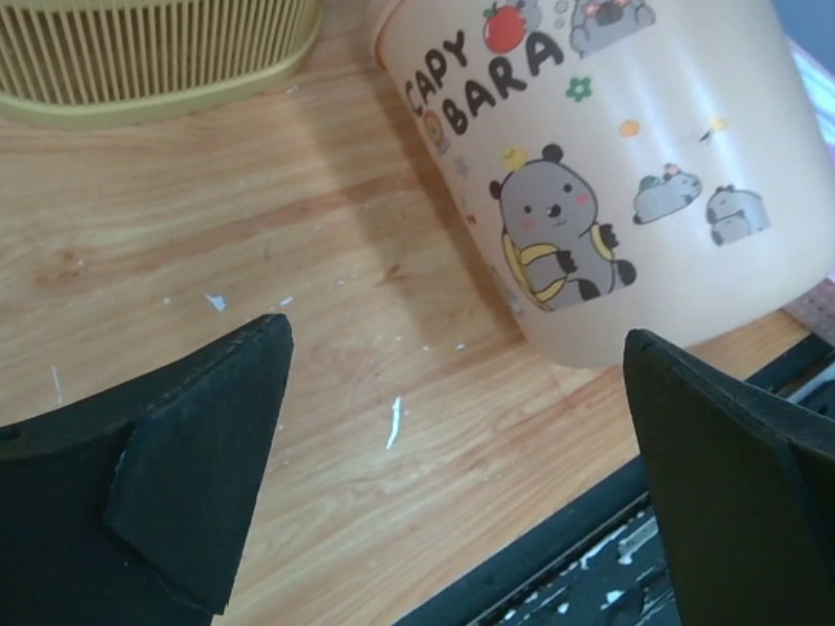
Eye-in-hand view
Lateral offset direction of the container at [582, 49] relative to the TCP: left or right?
right

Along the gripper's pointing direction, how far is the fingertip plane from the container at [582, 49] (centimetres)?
17.7 cm

